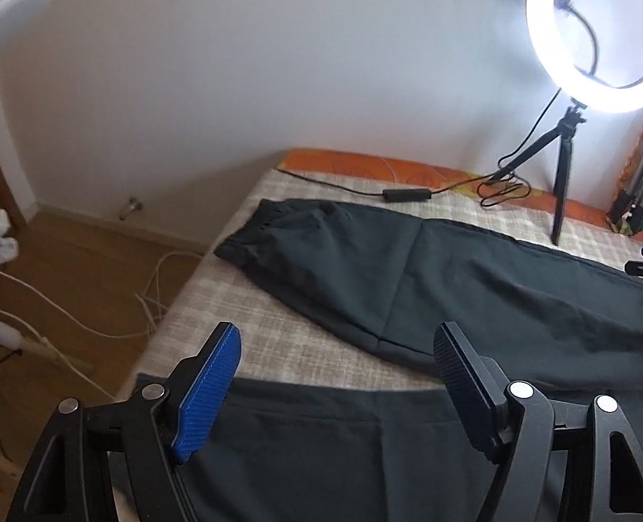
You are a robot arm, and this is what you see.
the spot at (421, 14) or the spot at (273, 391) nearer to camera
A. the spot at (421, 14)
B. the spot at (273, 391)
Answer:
B.
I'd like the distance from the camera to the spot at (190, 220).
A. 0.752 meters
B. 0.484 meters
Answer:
A.
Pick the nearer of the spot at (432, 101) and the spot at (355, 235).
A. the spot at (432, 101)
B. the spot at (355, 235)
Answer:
B.
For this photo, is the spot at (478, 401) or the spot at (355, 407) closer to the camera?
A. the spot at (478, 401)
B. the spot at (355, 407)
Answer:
A.
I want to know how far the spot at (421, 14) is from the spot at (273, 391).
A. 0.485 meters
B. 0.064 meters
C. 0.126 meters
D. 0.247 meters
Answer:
A.
